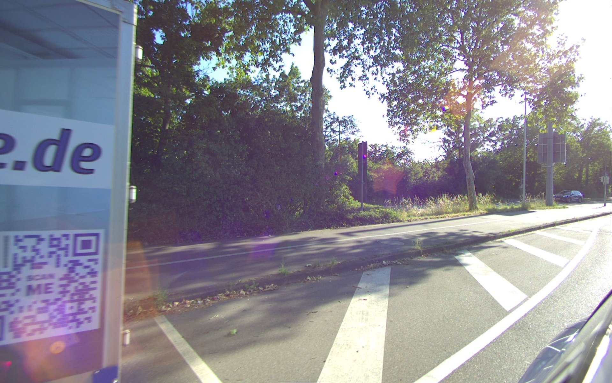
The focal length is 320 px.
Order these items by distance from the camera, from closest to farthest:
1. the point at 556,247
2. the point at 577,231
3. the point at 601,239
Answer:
the point at 556,247 → the point at 601,239 → the point at 577,231

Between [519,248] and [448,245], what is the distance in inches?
71.8

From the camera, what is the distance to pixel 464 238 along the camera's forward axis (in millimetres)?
9254

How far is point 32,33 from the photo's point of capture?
161 centimetres

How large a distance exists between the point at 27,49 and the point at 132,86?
56 cm

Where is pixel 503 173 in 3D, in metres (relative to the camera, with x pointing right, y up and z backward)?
(33.08, 2.26, -51.95)

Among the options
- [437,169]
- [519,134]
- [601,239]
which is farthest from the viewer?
[519,134]

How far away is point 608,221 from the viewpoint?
594 inches

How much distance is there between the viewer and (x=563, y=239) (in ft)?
32.4

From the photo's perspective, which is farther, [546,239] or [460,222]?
[460,222]

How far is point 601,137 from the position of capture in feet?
181

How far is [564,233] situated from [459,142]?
35077mm

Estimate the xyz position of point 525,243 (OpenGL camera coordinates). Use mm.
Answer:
(6495, -1560, -9185)

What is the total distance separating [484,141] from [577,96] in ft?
82.4

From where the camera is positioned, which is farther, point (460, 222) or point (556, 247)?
point (460, 222)

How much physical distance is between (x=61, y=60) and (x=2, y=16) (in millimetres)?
276

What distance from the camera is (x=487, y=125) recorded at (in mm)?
37510

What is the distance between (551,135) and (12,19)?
1385 inches

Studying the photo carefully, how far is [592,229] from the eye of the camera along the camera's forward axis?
12229 mm

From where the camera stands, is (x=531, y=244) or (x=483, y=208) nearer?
(x=531, y=244)

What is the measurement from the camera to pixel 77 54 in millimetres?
1726

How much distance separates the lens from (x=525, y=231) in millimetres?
11795

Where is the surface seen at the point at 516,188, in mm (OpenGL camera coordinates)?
(36914, -39, -54433)
